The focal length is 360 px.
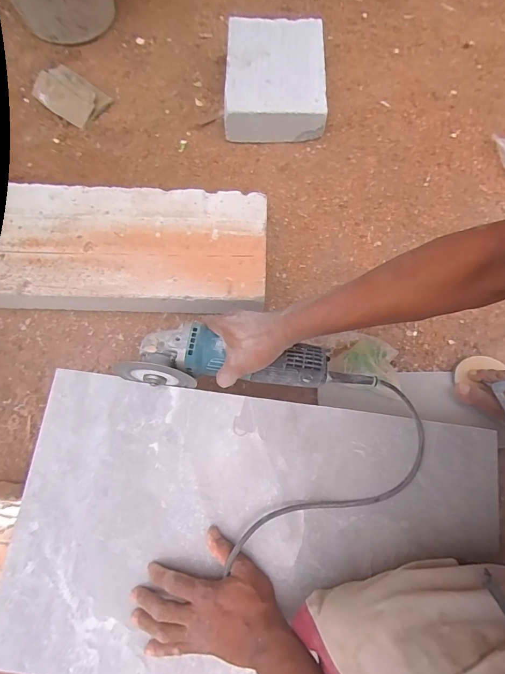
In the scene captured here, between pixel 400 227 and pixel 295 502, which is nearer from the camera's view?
pixel 295 502

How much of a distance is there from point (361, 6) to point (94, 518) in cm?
120.8

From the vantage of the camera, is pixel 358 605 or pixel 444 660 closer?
pixel 444 660

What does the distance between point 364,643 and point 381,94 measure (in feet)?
3.065

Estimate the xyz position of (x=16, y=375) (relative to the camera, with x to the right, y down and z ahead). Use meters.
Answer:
(-0.389, 0.064, 0.599)

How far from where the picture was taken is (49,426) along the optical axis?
1.548 ft

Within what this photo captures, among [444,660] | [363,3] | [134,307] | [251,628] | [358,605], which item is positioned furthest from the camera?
[363,3]

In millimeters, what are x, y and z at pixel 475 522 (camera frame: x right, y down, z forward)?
(284, 237, 453)

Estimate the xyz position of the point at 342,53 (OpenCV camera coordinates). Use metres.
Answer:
(0.205, -0.645, 0.818)

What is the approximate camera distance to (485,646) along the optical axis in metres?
0.294

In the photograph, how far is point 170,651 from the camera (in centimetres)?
40.5

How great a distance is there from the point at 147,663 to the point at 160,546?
0.393ft

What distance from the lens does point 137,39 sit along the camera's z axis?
2.712 feet

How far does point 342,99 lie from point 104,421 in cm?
79.3

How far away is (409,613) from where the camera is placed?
31.4 centimetres

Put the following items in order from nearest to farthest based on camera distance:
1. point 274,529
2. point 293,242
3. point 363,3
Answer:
point 274,529
point 293,242
point 363,3

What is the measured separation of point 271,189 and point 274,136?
0.123 metres

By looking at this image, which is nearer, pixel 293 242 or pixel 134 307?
pixel 134 307

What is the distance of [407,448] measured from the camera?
1.542ft

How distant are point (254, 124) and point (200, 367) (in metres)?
0.523

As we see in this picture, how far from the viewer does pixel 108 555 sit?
438 mm

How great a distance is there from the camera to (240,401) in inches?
18.96

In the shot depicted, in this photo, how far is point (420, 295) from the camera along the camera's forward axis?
0.368 meters
